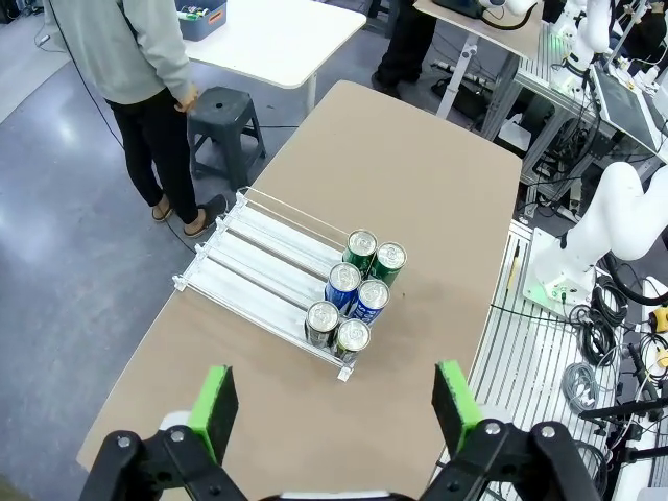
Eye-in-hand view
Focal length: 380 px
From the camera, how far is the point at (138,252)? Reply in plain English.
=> Around 5.5 ft.
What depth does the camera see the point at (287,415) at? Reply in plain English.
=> The depth is 2.0 ft.
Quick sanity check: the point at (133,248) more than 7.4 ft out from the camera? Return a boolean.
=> false
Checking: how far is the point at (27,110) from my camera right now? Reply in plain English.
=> I'd estimate 6.8 ft.
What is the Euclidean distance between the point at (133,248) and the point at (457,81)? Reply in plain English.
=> That's roughly 6.1 ft.
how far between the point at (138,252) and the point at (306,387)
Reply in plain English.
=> I get 4.6 ft.
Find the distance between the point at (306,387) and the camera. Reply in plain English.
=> Somewhere near 2.1 ft.
